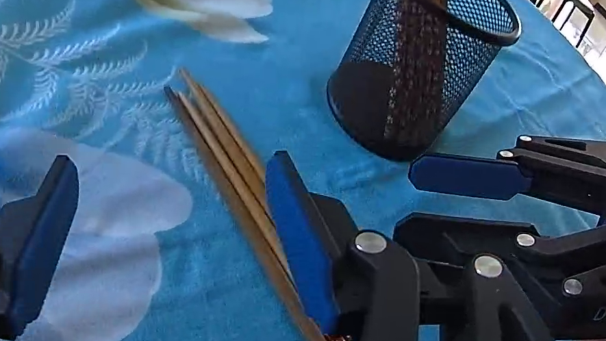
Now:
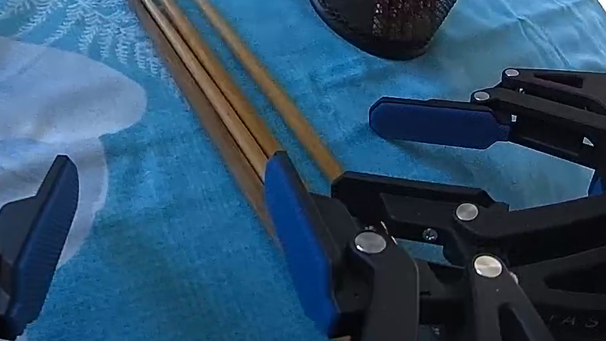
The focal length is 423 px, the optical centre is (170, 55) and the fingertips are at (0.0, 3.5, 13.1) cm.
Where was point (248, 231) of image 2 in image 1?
[272, 309]
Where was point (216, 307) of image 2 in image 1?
out of view
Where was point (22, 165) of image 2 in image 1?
[89, 255]
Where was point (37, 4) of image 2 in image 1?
[94, 109]
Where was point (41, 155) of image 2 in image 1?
[105, 247]
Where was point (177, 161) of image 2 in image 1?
[217, 254]
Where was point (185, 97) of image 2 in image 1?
[224, 199]
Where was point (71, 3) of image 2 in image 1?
[125, 109]
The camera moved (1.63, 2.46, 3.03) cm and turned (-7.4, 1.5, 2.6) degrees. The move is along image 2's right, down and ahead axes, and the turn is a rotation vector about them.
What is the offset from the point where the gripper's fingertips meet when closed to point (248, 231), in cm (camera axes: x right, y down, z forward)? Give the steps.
Same point in image 1: (272, 309)
Lens distortion: too large to triangulate
Depth ≈ 12.9 cm
Right of the camera ≈ 2.5 cm
Down from the camera ≈ 5.8 cm
From the fingertips = (right, down, depth) - fingertips = (2.5, 5.8, 12.9) - (0.0, 3.5, 13.1) = (2.5, 2.3, -0.2) cm
If I closed now, would that point be between the fingertips? no
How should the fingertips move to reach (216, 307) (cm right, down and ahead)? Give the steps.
Same point in image 1: out of view, so can't triangulate
Depth ≈ 11.1 cm
Right of the camera ≈ 1.4 cm
Down from the camera ≈ 7.6 cm
From the fingertips = (right, down, depth) - fingertips = (1.4, 7.6, 11.1) - (0.0, 3.5, 13.1) = (1.4, 4.1, -2.0) cm
If I closed now, would that point be between the fingertips? no
